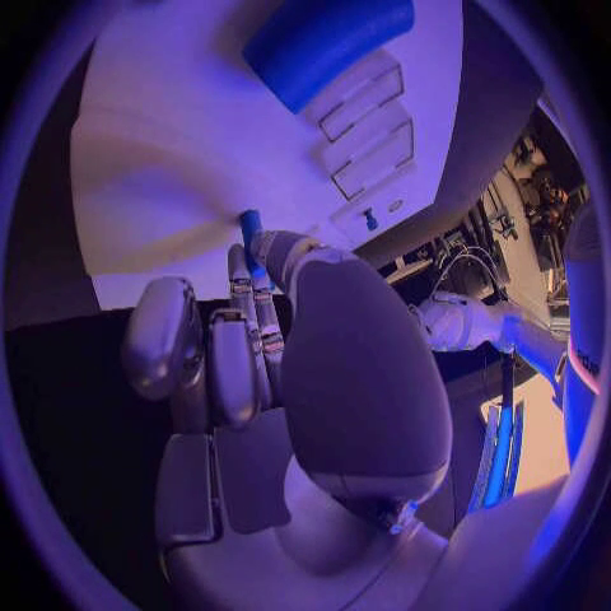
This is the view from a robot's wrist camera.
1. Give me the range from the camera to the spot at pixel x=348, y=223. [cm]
The image puts the spot at pixel x=348, y=223 at a depth of 21.0 cm.
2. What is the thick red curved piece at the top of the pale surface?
That curved piece is blue, not red
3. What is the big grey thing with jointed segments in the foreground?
A robot hand
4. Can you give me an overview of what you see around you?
A grey robot hand is in the foreground, with a small blue piece at its fingertips, beside a pale surface that holds a curved blue piece and some thin rectangular outlines. Another robotic arm and a cluttered area are visible on the right. Everything is bathed in purple-blue light.
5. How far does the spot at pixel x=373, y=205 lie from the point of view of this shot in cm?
The range from the camera to the spot at pixel x=373, y=205 is 18.8 cm.
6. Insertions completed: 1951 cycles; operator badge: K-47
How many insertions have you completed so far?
I have completed 1951 cycles of insertions.
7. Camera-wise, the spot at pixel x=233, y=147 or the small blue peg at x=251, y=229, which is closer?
Looking at the spot at pixel x=233, y=147 and the small blue peg at x=251, y=229, the camera sits closer to the spot at pixel x=233, y=147.
